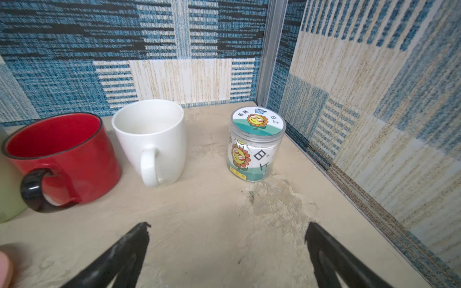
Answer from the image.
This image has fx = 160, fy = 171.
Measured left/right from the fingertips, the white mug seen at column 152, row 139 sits 7.9cm to the left.
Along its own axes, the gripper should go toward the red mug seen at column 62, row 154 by 16.8cm to the left and 0.2cm up.
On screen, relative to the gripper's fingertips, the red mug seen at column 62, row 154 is higher.
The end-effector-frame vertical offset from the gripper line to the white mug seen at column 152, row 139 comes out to 1.1cm up.
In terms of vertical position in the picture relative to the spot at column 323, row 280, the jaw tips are further up.
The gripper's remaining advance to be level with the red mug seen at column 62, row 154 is 8.3cm.
